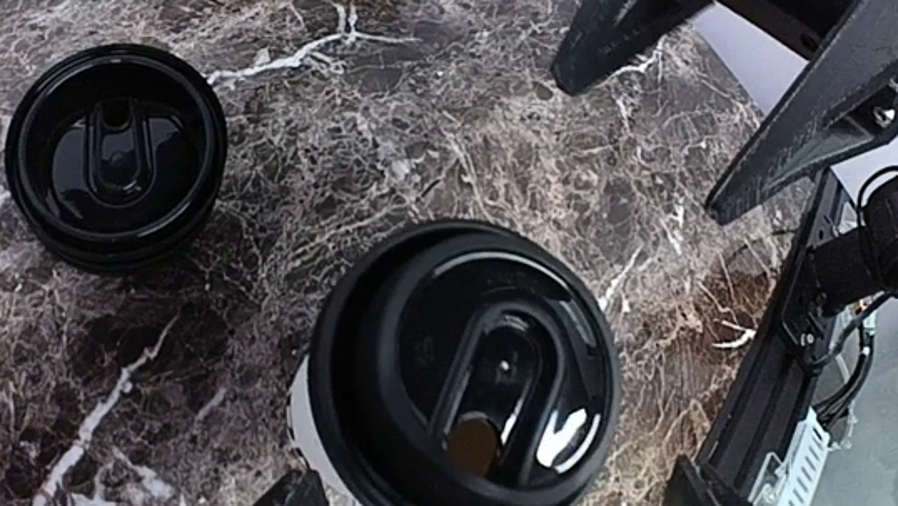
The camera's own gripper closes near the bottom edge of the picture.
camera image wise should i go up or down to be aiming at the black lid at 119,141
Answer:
up
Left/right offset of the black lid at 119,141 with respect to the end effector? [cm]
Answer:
14.9 to the left
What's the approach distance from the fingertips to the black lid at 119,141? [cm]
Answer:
12.5
